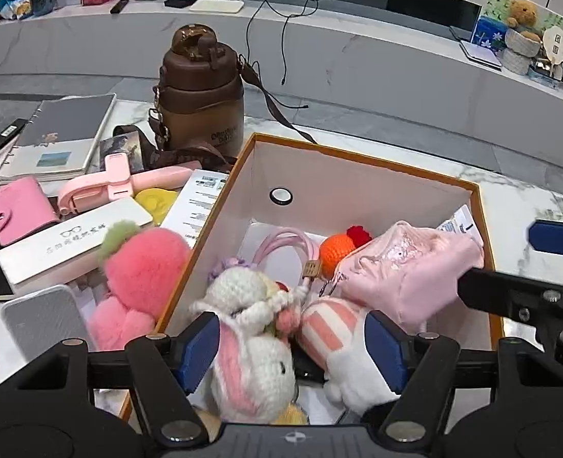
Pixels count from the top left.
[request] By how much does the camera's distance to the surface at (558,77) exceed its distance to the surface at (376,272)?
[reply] 90.8 centimetres.
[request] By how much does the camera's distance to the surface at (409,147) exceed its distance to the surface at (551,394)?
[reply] 121.0 centimetres.
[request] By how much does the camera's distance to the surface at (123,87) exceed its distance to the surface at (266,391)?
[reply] 120.1 centimetres.
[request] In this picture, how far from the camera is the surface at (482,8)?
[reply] 118.1 centimetres.
